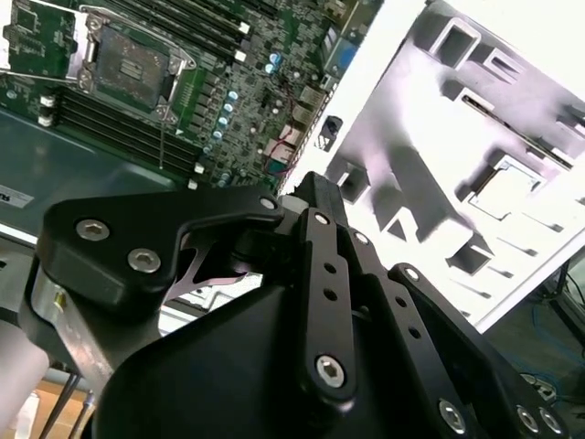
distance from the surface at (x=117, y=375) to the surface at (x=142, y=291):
17 mm.
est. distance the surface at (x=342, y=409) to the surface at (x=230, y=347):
22 mm.
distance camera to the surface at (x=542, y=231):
423 mm.
